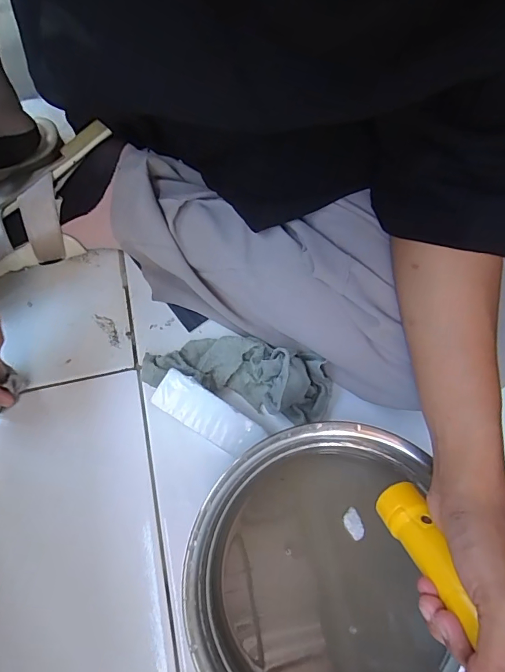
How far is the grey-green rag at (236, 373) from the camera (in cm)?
42.1
